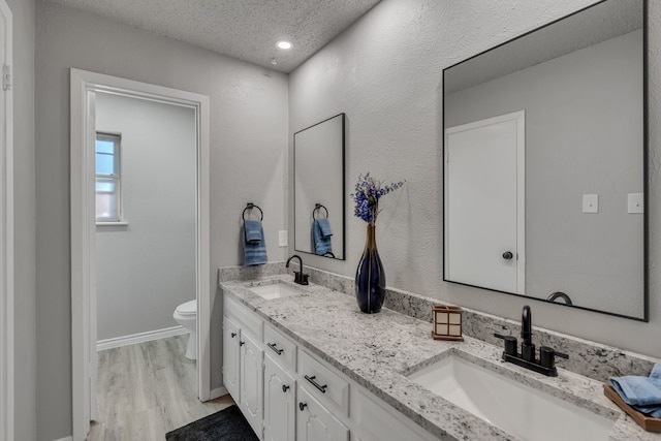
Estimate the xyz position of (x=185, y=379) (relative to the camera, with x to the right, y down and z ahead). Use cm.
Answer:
(-118, 130, 261)

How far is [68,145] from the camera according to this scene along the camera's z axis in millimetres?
1845

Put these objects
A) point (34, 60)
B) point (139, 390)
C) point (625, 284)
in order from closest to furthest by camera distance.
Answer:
1. point (625, 284)
2. point (34, 60)
3. point (139, 390)

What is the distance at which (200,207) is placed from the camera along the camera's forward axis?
226 centimetres

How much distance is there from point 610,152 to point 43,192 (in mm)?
2583

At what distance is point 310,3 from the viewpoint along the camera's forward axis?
5.88 ft

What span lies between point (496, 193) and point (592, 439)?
807mm

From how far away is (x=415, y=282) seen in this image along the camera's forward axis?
1596mm

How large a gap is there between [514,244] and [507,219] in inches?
3.8

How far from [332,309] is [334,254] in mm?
518

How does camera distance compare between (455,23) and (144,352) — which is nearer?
(455,23)

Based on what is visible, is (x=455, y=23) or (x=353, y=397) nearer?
(x=353, y=397)

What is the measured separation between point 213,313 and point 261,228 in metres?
0.71

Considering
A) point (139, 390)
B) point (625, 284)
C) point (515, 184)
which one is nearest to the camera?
point (625, 284)

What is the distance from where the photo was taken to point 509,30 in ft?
4.03

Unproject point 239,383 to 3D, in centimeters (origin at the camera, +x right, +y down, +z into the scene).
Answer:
(-58, 104, 204)

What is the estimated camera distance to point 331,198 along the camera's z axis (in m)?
2.18

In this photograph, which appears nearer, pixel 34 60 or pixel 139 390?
pixel 34 60

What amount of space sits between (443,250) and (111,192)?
10.7ft

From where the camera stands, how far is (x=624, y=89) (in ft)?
3.10

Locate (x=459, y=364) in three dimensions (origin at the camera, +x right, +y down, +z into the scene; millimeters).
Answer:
(479, 534, 1189)

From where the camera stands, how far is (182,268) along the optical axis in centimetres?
353

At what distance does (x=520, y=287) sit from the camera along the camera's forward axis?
1.19 metres
